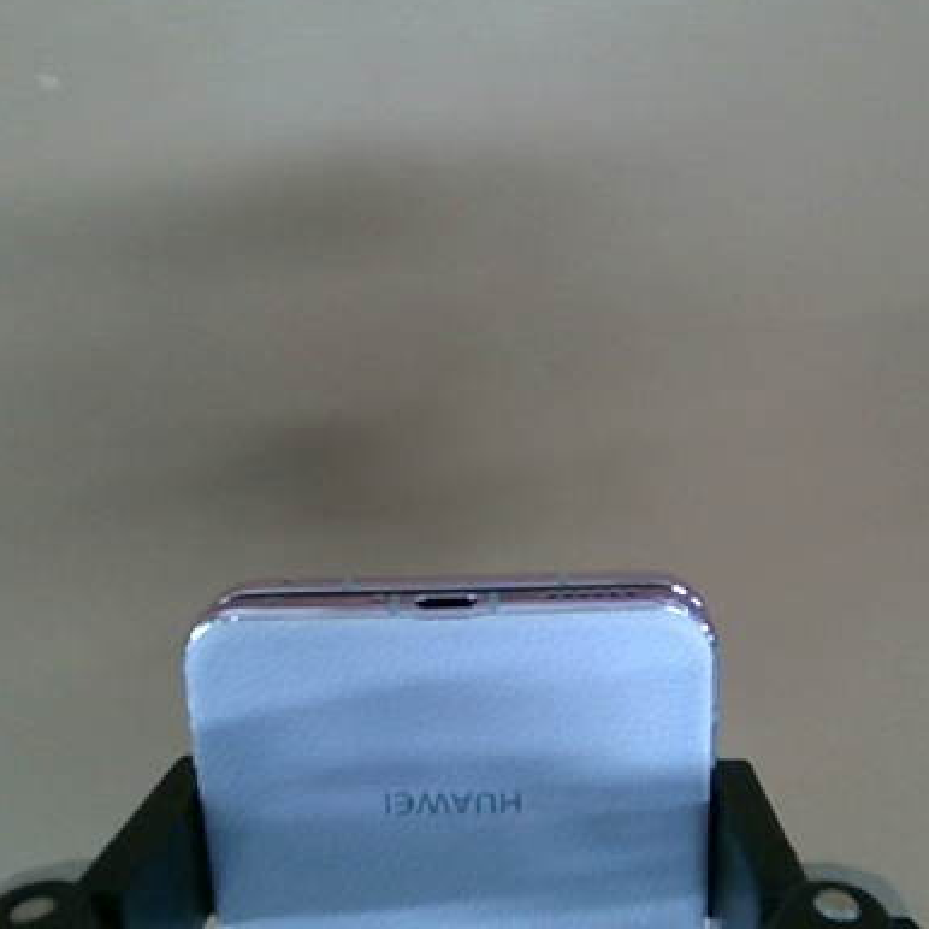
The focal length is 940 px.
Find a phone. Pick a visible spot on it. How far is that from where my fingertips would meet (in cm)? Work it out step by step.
Where the fingertips would meet: at (464, 792), depth ~ 16.4 cm
Phone: at (458, 771), depth ~ 13.0 cm
Ahead = object depth - fingertip depth = 13.0 - 16.4 = -3.4 cm
Right of the fingertips ~ 0.1 cm
Down from the fingertips ~ -1.6 cm
Total distance = sqrt(ahead**2 + right**2 + down**2) = sqrt((-3.4)**2 + 0.1**2 + (-1.6)**2) = 3.8 cm
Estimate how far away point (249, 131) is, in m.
0.28
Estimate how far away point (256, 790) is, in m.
0.13
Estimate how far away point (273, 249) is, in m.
0.30
